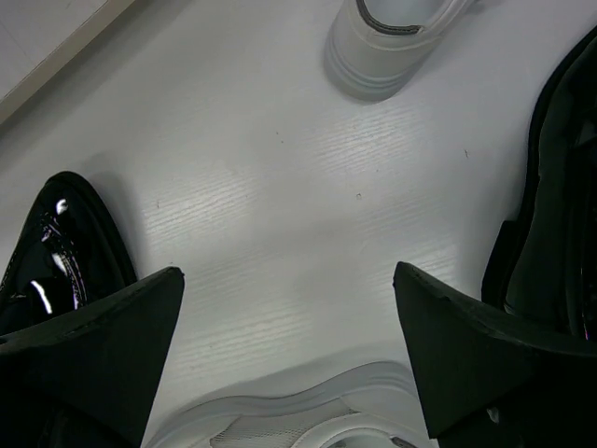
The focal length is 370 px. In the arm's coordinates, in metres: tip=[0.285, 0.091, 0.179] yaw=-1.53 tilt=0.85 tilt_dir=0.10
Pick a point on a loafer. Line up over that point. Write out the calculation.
Loafer: pixel (69, 261)
Where the gripper would land: (307, 245)
Offset right in the picture ≈ -0.171 m
Offset up in the picture ≈ -0.008 m
Picture right, in the arm's axes = (cos(yaw), sin(yaw)) = (cos(-1.53), sin(-1.53)) = (0.041, -0.999)
Picture up, in the arm's axes = (-sin(yaw), cos(yaw)) = (0.999, 0.041)
Move = offset right × picture right + offset up × picture up = -0.171 × (0.041, -0.999) + (-0.008) × (0.999, 0.041) = (-0.015, 0.171) m
Target = tip + move = (0.285, 0.091) + (-0.015, 0.171) = (0.270, 0.262) m
Length of the move = √((-0.015)² + 0.171²) = 0.172 m
Already lined up (within 0.02 m)? 0.172 ≥ 0.02, so no
